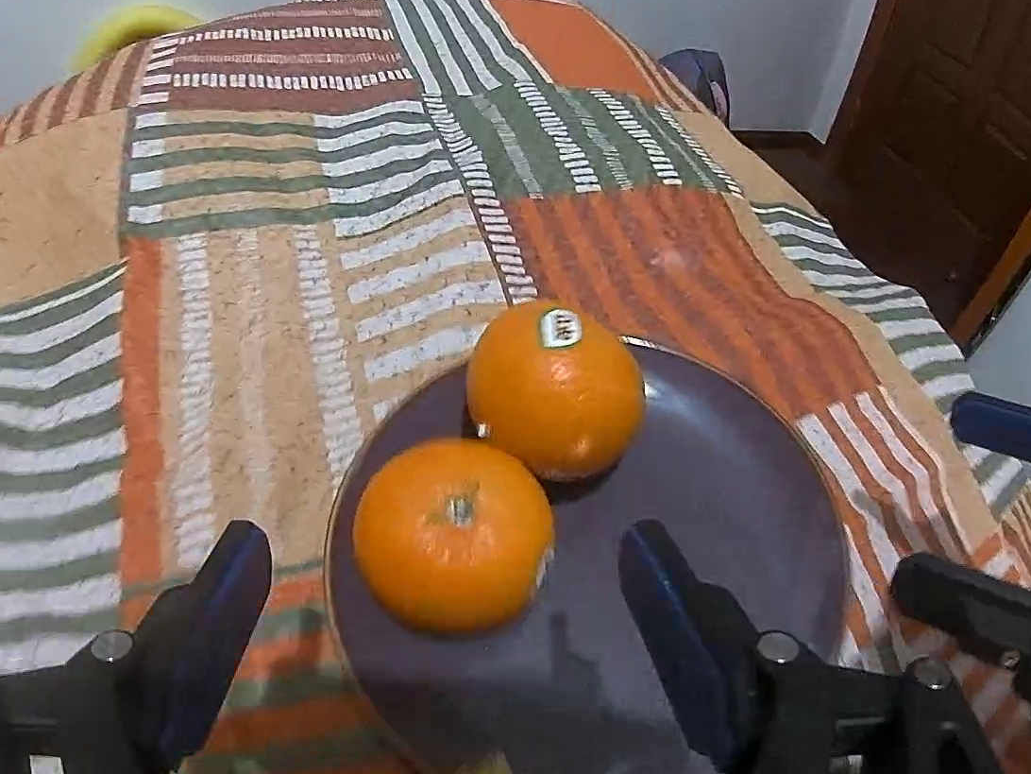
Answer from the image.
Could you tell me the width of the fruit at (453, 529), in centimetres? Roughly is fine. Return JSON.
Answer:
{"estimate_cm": 6}
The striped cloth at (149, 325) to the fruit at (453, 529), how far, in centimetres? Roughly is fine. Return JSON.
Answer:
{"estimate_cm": 19}
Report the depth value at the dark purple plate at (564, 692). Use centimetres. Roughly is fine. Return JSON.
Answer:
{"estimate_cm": 17}
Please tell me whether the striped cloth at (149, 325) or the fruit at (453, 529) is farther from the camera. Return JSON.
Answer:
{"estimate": "striped cloth"}
